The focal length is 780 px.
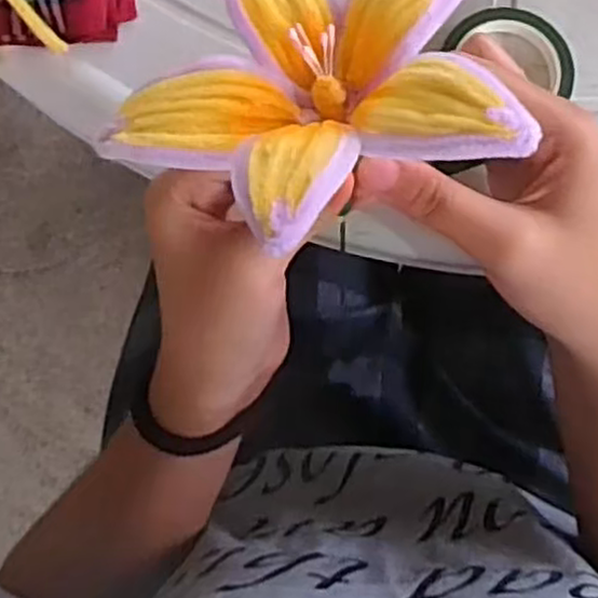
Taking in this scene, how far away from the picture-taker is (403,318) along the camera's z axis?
57.4 centimetres

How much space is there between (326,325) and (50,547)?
231 mm

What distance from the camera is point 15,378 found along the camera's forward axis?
1.104m

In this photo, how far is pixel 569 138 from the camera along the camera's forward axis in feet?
0.858

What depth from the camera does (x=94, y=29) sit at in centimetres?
34.6

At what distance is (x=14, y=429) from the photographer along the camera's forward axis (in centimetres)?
110.5

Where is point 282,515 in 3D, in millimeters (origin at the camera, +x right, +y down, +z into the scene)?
(-9, 111, 428)

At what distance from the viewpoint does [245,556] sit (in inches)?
14.03

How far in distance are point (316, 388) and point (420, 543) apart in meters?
0.169

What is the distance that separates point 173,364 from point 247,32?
0.443 ft

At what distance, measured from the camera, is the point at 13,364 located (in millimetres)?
1108

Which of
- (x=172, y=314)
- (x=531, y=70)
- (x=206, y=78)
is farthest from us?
(x=531, y=70)

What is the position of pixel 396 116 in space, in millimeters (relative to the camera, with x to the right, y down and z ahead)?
(27, -51, 213)

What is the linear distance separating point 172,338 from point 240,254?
5.2cm

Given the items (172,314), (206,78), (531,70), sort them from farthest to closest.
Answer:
(531,70), (172,314), (206,78)

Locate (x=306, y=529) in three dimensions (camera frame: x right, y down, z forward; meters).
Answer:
(0.004, 0.112, 0.405)

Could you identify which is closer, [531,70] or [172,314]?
[172,314]

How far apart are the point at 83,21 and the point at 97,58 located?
0.70 inches

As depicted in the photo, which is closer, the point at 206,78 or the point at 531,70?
the point at 206,78

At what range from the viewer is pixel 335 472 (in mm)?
452

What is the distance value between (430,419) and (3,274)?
771 mm

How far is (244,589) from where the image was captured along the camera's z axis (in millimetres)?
328
